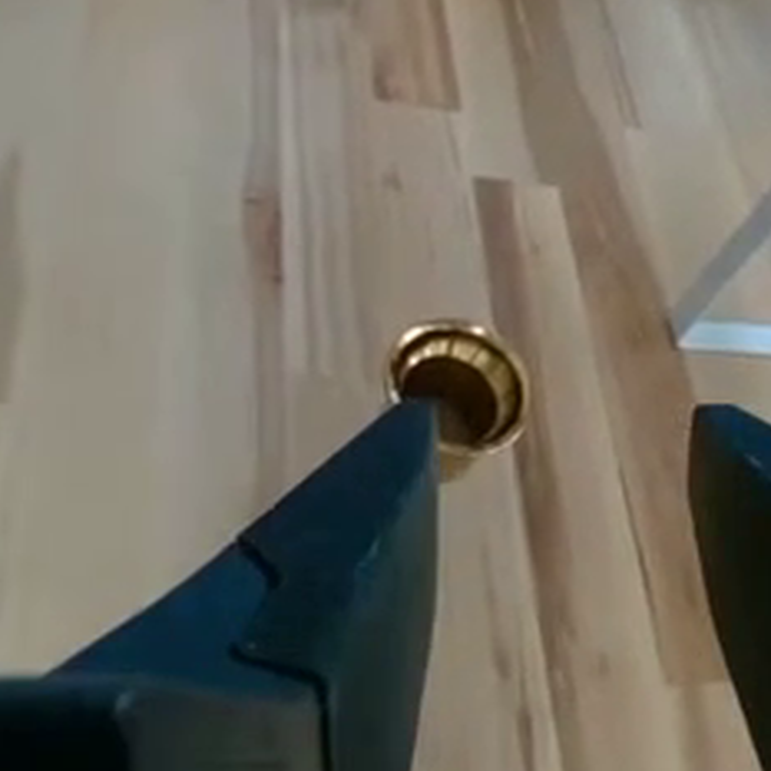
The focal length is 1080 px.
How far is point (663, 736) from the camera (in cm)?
36.4
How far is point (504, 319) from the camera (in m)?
0.452
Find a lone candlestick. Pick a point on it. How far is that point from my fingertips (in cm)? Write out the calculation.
Where the fingertips would meet: at (586, 443), depth ≈ 10.9 cm
Lone candlestick: at (461, 382), depth ≈ 23.8 cm
Forward = object depth - fingertip depth = 23.8 - 10.9 = 12.9 cm
Right of the fingertips ≈ -1.5 cm
Down from the fingertips ≈ 0.8 cm
Total distance = √(forward² + right² + down²) = √(12.9² + (-1.5)² + 0.8²) = 13.0 cm
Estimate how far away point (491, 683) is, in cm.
35.6
